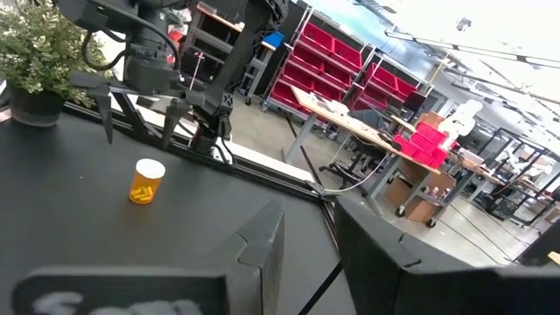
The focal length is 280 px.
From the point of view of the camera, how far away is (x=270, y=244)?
0.07 meters

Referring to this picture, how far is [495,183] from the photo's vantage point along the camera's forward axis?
4917 millimetres

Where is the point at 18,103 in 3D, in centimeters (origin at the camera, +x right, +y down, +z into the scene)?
(-45.2, -9.4, 48.3)

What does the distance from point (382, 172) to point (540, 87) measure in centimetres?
333.4

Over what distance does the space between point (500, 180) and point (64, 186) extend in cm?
612.7

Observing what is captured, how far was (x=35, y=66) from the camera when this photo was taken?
16.74 inches

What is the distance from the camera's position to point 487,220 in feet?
16.66

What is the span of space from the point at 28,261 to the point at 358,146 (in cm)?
327.7

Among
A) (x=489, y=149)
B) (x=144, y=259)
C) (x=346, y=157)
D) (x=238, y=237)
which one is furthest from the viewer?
(x=489, y=149)

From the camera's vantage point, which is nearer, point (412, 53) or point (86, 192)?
point (86, 192)

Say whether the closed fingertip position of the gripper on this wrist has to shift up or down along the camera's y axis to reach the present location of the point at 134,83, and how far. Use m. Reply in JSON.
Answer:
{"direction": "up", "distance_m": 0.125}

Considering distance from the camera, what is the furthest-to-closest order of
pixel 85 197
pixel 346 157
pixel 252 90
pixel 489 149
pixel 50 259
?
pixel 489 149 > pixel 252 90 > pixel 346 157 > pixel 85 197 > pixel 50 259

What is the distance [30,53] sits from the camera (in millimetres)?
419

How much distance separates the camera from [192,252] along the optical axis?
1.469 feet

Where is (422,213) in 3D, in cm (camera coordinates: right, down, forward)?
(173.5, 68.2, 348.1)

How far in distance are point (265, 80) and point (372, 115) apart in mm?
1863

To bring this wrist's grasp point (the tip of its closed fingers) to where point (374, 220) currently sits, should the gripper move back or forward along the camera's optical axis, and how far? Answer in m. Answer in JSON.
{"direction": "back", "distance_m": 0.026}

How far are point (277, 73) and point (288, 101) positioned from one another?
0.46 meters

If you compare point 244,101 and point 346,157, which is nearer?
point 346,157

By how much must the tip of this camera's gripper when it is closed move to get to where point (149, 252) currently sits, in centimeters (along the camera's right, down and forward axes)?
(-20.3, 11.8, 30.0)

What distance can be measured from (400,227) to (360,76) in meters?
2.51

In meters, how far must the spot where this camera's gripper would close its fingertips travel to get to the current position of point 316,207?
0.69

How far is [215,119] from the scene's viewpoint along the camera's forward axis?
646mm

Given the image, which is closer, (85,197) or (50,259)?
(50,259)

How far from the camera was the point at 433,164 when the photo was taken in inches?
115.46

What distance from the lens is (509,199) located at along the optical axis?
4937 millimetres

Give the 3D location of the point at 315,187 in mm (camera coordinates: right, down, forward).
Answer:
(99, 85, 833)
